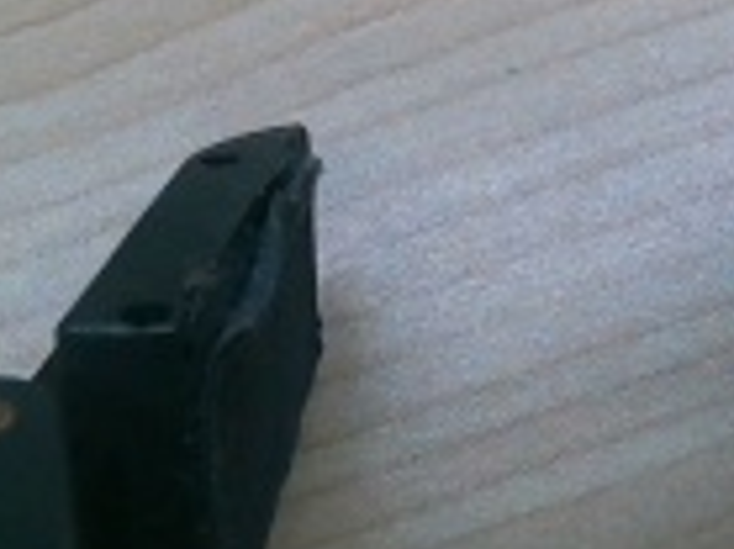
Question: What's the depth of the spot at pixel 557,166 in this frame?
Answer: 117 mm or so.

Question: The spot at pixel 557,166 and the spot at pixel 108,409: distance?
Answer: About 60 mm apart.

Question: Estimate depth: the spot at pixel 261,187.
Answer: It's roughly 86 mm from the lens.

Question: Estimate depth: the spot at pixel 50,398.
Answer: It's 71 mm away.

